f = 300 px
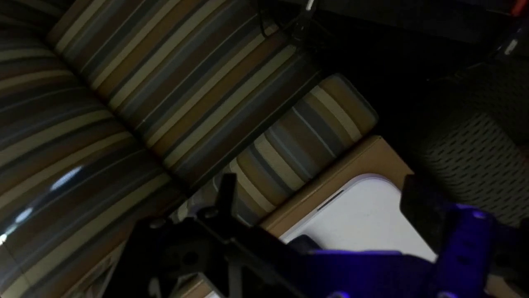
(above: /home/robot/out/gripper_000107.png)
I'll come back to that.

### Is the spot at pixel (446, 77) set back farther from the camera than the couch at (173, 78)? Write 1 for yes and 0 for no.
0

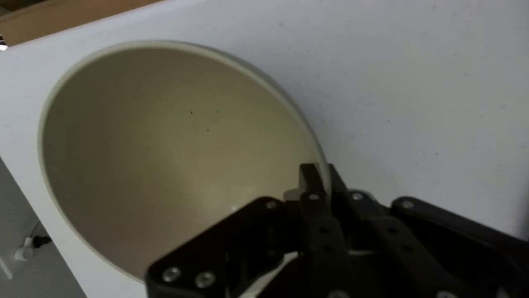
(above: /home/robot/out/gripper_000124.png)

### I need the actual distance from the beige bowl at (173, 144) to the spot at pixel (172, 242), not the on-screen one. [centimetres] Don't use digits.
Seven centimetres.

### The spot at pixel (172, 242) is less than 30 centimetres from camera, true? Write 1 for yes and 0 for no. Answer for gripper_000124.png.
1

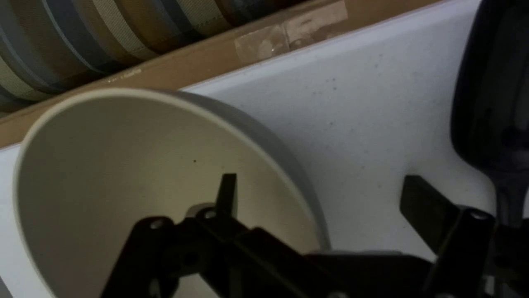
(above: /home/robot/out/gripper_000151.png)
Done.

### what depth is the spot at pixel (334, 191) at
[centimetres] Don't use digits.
Eighteen centimetres.

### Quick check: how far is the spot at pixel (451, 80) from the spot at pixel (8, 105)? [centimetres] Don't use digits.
Thirty-nine centimetres.

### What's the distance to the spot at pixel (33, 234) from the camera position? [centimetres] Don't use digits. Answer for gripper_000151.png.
Sixteen centimetres.

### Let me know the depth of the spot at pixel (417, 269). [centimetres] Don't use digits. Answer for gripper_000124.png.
Eight centimetres.

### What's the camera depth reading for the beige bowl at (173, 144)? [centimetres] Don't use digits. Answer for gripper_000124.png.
Twenty-one centimetres.

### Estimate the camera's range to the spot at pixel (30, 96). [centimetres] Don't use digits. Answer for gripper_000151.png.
Thirty centimetres.

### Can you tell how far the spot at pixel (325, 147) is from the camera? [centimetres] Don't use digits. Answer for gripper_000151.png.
Seventeen centimetres.

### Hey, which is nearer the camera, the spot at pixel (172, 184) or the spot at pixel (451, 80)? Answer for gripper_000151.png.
The spot at pixel (451, 80).

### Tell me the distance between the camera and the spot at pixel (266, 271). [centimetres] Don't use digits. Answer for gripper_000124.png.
Twelve centimetres.

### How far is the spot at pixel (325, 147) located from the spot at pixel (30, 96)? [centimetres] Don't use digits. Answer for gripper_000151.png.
Thirty centimetres.

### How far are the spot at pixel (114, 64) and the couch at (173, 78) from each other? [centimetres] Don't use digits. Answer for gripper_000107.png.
Sixteen centimetres.

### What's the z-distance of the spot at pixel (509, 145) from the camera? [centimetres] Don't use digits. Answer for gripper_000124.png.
Nineteen centimetres.

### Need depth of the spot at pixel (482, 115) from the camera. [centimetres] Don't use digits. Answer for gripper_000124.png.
Nineteen centimetres.

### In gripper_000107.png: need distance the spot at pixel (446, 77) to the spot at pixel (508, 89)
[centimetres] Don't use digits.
Thirteen centimetres.

